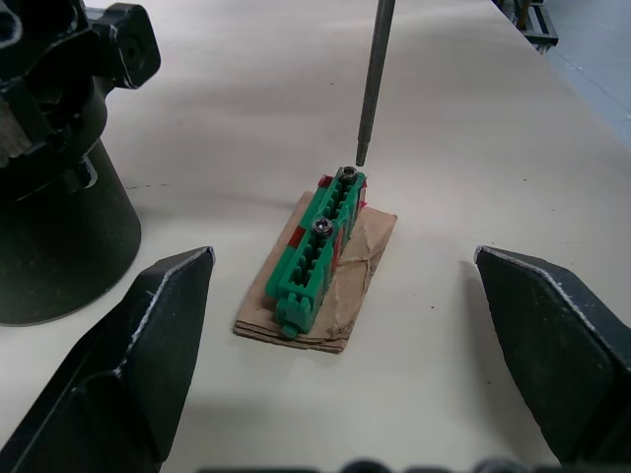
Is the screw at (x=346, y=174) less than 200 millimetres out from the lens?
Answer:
yes
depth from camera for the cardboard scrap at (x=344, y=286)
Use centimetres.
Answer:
10.0
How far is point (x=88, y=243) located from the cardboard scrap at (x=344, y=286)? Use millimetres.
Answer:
62
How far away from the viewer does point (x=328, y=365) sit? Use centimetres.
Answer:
8.9
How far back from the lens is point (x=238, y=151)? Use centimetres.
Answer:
14.2
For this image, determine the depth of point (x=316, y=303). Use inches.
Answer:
3.6
